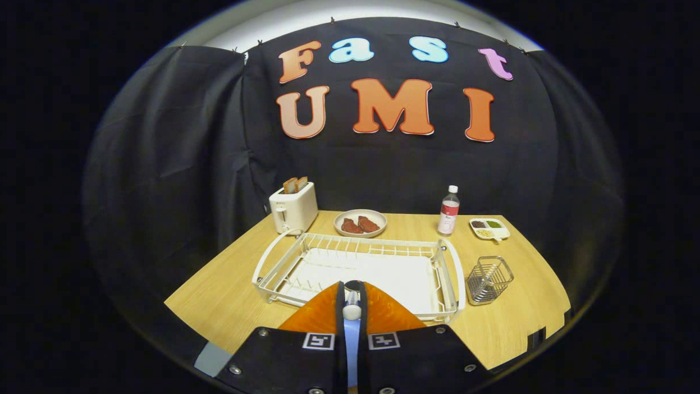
depth of the spot at pixel (380, 198)
a: 54.6 centimeters
b: 215.4 centimeters
c: 86.3 centimeters
d: 136.3 centimeters
=> c
depth of the spot at pixel (475, 130)
a: 37.6 centimeters
b: 63.4 centimeters
c: 106.8 centimeters
=> b
depth of the spot at pixel (334, 274)
a: 43.2 centimeters
b: 85.6 centimeters
=> a
depth of the spot at pixel (362, 183)
a: 138.3 centimeters
b: 53.6 centimeters
c: 86.1 centimeters
d: 222.2 centimeters
=> c
depth of the spot at pixel (497, 250)
a: 23.8 centimeters
b: 12.8 centimeters
c: 44.2 centimeters
=> c
depth of the spot at pixel (331, 67)
a: 42.0 centimeters
b: 173.8 centimeters
c: 67.4 centimeters
d: 108.3 centimeters
=> c
What is the depth value of the spot at pixel (234, 217)?
a: 31.9 centimeters
b: 51.5 centimeters
c: 83.0 centimeters
=> c
How far is it from the spot at pixel (334, 274) over to the spot at pixel (475, 130)?
a: 181.7 centimeters
b: 394.1 centimeters
c: 83.8 centimeters
=> c
